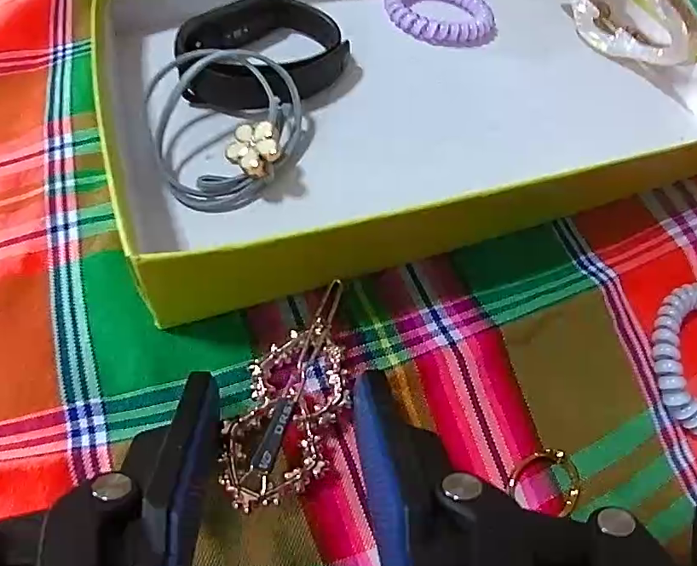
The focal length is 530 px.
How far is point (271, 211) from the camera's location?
155mm

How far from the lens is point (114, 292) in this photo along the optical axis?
0.136 m

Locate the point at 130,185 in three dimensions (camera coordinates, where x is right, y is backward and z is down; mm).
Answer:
(-62, -139, -28)

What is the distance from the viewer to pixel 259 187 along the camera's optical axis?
15.8 centimetres

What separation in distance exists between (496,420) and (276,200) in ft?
0.298

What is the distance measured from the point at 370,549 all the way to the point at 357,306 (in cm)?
6.5

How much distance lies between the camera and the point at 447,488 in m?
0.081

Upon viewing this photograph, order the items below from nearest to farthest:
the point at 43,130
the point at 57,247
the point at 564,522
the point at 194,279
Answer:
1. the point at 564,522
2. the point at 194,279
3. the point at 57,247
4. the point at 43,130

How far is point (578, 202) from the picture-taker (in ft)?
0.530

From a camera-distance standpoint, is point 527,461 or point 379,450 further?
point 527,461

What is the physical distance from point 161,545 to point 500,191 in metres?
0.111

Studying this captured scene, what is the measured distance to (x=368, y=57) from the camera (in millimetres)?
198

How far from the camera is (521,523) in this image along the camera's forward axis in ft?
0.237

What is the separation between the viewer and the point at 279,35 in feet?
0.653

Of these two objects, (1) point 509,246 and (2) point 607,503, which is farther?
(1) point 509,246

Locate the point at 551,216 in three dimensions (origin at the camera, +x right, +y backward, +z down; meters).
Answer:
(0.068, -0.163, -0.021)

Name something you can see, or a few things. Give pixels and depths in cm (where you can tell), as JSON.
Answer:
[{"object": "box", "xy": [377, 246], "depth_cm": 13.4}, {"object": "purple coil tie", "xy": [439, 12]}, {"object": "gold star-studded hair clip", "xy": [288, 416], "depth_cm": 12.6}, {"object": "gold ring", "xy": [548, 476]}, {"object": "black wristband", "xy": [262, 46]}]

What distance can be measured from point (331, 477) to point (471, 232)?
78mm
